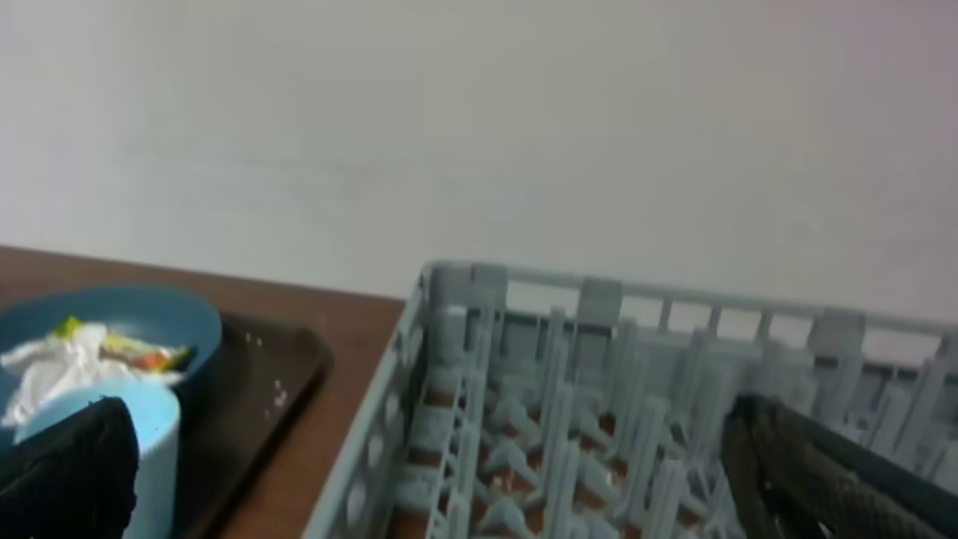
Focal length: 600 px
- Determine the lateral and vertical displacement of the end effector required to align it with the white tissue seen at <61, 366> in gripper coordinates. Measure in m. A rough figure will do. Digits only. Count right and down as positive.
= -0.26, 0.20
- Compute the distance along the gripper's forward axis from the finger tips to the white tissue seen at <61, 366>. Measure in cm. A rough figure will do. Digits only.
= 27
